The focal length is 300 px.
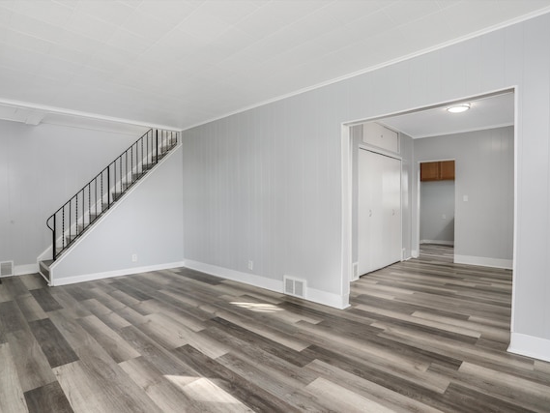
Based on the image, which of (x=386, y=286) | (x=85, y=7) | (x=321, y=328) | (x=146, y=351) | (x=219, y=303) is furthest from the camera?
(x=386, y=286)

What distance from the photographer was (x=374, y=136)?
19.0 ft

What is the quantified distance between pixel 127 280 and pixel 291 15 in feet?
15.8

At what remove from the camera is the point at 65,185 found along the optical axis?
600 cm

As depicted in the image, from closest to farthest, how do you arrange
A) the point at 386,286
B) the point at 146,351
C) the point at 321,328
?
the point at 146,351 < the point at 321,328 < the point at 386,286

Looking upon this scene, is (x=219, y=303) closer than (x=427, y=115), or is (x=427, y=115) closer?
(x=219, y=303)

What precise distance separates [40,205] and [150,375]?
5141 millimetres

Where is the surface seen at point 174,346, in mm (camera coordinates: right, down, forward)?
(-947, 1316, 2803)

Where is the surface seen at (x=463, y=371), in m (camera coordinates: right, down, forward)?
(1.48, 1.30, 2.40)

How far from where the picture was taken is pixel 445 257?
7.44 meters

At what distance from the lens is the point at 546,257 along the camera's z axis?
253 cm

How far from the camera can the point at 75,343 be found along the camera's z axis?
2847mm

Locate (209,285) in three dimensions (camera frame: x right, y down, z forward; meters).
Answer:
(-1.08, 1.29, 4.87)

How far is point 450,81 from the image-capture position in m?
2.93

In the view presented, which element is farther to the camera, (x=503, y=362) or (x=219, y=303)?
(x=219, y=303)

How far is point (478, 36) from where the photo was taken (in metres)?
2.78

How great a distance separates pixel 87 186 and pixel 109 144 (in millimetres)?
1012

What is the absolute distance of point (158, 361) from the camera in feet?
8.35

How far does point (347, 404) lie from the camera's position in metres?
2.00

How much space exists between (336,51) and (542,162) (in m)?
2.07

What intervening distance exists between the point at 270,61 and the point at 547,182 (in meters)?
2.78

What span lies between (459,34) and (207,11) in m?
2.27

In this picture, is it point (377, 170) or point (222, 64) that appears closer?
point (222, 64)
